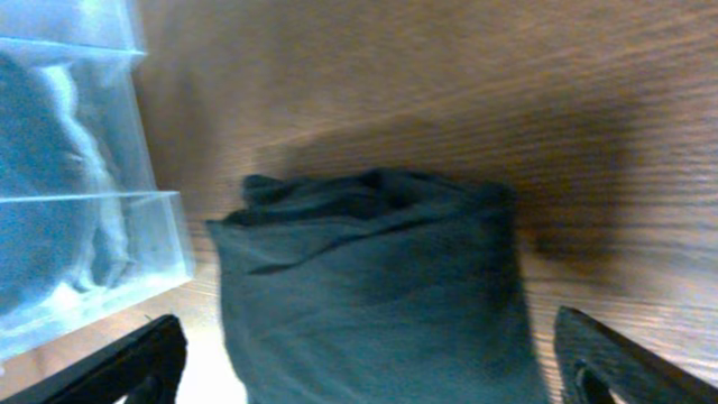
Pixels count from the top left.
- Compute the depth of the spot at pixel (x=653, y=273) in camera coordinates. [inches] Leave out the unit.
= 4.0
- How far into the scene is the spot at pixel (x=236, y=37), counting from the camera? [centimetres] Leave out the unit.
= 20.3
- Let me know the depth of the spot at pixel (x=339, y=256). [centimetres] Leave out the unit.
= 14.5
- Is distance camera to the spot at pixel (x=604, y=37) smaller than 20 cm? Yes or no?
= yes
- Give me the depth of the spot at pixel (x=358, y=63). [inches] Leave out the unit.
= 6.1
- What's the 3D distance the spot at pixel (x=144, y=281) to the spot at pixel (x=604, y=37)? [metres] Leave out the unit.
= 0.318
